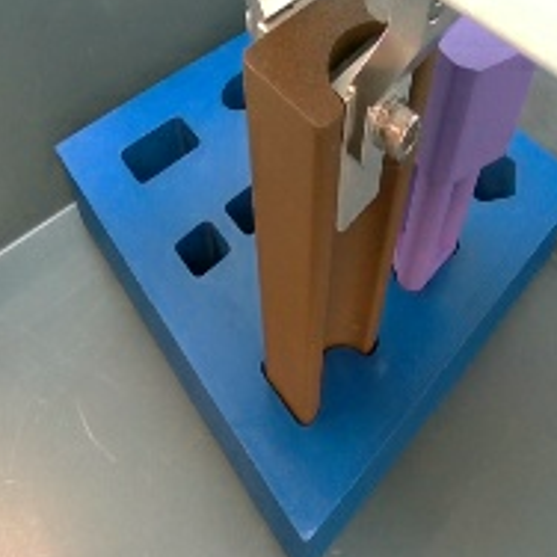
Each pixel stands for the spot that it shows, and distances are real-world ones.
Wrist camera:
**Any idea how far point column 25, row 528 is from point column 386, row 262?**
~19.8 centimetres

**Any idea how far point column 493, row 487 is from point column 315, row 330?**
~14.0 centimetres

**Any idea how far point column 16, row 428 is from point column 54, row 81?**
~16.4 centimetres

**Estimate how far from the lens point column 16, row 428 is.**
~25.6 centimetres

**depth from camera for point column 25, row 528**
~23.2 centimetres

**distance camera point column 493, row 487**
~23.5 centimetres

